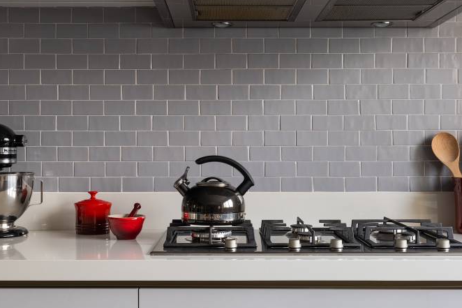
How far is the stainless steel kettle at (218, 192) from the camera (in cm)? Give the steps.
Edge pixels: (173, 185), (254, 185)
Physical span ≈ 25.2 cm
Span in pixels = 254 − 173 = 81 px
Focal length ≈ 570 px
Distance = focal length × physical span / span in pixels = 570 × 25.2 / 81 = 177.3 cm
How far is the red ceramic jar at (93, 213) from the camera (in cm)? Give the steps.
Edge pixels: (93, 190), (93, 235)
Physical span ≈ 15.4 cm
Span in pixels = 235 − 190 = 45 px
Distance = focal length × physical span / span in pixels = 570 × 15.4 / 45 = 195.1 cm
